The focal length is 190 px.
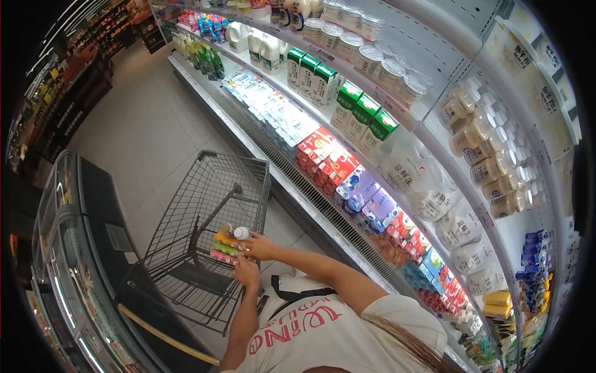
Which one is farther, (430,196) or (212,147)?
(212,147)

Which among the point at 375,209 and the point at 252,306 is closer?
the point at 252,306

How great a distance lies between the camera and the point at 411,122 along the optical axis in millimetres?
425

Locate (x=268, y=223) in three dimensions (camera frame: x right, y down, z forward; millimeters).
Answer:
(-223, 278, 1453)

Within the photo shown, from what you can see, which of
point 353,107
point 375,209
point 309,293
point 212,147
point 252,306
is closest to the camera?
point 309,293

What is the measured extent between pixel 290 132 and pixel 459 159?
693 mm

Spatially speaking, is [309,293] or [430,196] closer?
[309,293]

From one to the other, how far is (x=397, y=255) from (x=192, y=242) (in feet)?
3.661

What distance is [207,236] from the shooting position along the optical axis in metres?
0.981

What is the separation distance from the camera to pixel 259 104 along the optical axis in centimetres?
99.1

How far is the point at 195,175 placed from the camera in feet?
2.768

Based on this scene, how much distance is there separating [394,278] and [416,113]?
0.890m

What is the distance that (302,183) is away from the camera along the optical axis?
107.4 cm

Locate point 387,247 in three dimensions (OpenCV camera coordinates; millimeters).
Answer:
(447, 298, 845)

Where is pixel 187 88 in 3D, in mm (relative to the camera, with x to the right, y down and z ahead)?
(-1199, -1082, 1620)

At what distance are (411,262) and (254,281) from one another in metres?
0.722

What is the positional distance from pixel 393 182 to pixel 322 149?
0.341m

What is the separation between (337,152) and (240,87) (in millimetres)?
794

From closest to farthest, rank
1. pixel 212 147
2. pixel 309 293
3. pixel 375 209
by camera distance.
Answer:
pixel 309 293 < pixel 375 209 < pixel 212 147

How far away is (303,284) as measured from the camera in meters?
0.460

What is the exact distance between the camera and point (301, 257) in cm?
49.4

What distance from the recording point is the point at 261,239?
2.117ft

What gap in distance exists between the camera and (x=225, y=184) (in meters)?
1.047
